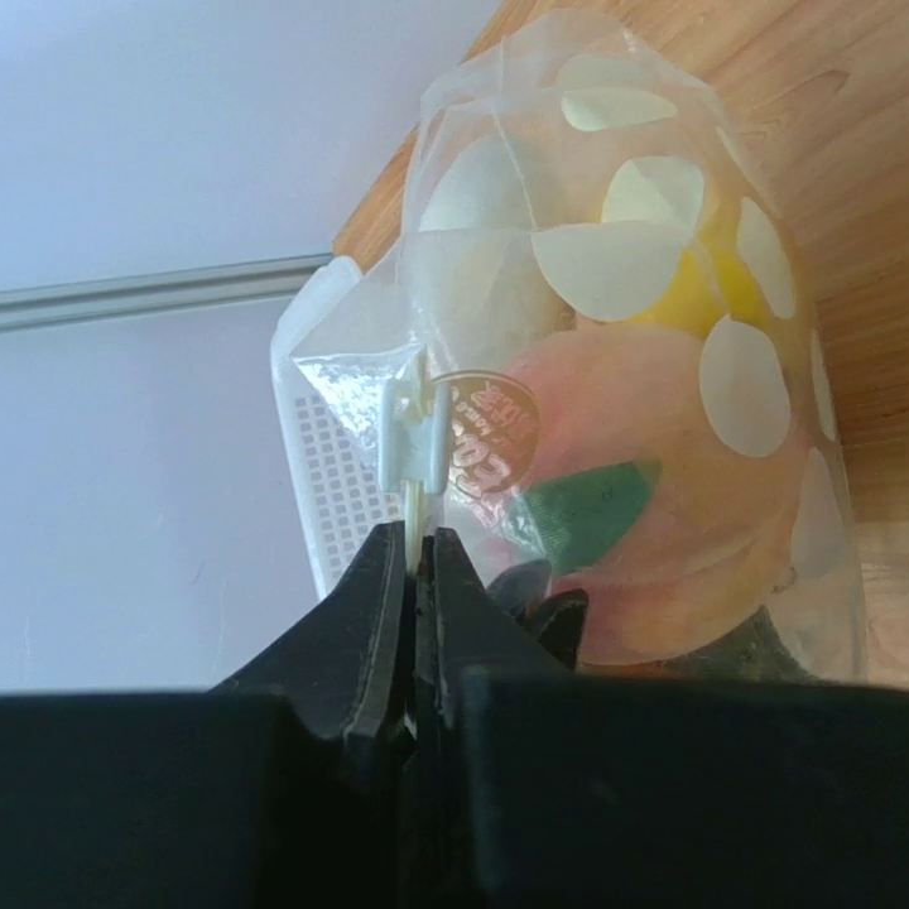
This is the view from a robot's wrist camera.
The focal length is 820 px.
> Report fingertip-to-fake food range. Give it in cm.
4.6 cm.
